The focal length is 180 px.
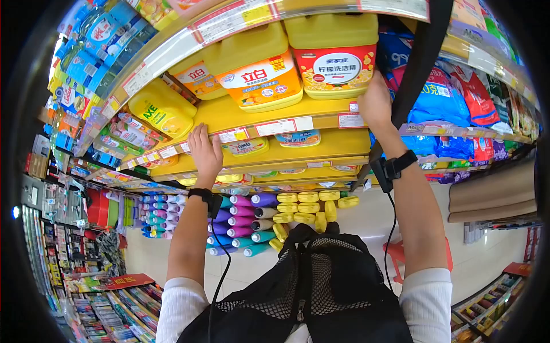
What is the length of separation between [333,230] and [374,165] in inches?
40.61

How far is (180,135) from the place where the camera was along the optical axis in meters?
0.450

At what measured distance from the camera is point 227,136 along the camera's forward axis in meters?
0.415

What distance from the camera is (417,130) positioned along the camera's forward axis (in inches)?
13.25

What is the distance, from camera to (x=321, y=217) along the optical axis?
1.139 metres

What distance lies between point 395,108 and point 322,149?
32.8cm

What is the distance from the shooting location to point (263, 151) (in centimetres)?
63.7

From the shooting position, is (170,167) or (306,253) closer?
(306,253)

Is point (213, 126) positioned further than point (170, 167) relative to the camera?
No

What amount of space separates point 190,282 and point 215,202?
0.799 feet

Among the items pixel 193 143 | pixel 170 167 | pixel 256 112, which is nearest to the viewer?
pixel 256 112

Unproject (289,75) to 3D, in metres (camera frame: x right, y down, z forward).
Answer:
(0.015, -0.184, 0.280)

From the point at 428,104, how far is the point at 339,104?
0.208 meters

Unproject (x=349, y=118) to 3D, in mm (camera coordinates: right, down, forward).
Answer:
(145, -123, 335)

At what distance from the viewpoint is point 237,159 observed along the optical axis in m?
0.674

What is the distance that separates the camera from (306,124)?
363 mm

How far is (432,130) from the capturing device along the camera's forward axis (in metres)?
0.323

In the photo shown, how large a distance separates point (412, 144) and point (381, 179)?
34.3 cm

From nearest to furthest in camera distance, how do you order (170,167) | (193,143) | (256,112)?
(256,112) → (193,143) → (170,167)

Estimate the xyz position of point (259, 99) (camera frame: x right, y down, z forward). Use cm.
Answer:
(-4.2, -15.6, 32.6)

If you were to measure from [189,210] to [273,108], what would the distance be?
0.292m

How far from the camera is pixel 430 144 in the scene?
47.2 cm
